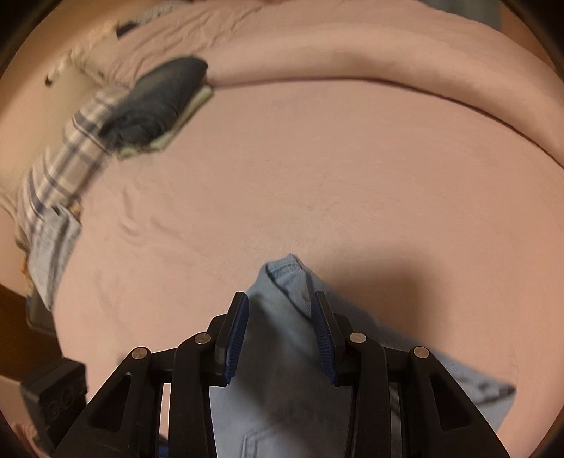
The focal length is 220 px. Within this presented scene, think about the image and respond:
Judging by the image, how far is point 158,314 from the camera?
18.1cm

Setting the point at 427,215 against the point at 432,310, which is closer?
the point at 432,310

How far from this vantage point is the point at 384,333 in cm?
11.3

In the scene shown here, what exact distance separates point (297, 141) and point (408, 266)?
0.538 ft

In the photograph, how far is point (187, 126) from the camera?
1.077 feet

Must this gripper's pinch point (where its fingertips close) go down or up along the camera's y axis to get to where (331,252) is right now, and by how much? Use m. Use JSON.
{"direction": "up", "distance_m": 0.027}

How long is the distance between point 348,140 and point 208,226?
16.2 centimetres

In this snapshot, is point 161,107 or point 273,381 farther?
point 161,107

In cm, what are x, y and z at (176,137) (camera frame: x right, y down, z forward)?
(-18.2, -17.8, 32.2)

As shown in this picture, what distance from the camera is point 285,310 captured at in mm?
138

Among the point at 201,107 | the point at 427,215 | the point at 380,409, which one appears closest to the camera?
the point at 380,409

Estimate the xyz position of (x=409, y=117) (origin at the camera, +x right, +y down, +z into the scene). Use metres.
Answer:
(0.140, -0.133, 0.182)

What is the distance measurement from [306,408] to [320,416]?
0.036 ft

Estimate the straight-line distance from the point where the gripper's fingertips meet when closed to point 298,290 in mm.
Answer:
17

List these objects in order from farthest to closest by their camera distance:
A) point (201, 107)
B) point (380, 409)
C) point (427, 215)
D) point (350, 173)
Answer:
point (201, 107) > point (350, 173) > point (427, 215) > point (380, 409)

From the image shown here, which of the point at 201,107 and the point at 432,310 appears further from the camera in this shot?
the point at 201,107

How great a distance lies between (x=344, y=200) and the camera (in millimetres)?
168

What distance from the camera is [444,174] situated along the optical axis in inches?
5.75

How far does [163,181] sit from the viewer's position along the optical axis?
0.895ft

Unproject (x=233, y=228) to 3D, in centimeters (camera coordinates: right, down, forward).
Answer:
(-4.2, -1.0, 19.2)

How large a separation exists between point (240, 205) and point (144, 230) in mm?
144

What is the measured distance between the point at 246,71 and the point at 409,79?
0.247 m

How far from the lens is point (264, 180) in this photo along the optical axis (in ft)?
0.672

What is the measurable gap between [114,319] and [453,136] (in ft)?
1.443

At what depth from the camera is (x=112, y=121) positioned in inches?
10.79

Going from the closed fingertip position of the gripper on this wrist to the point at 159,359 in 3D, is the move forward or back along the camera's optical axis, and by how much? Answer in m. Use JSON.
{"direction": "back", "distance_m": 0.062}

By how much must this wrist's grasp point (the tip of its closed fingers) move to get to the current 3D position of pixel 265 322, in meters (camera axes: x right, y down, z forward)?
(-0.011, 0.018, 0.009)
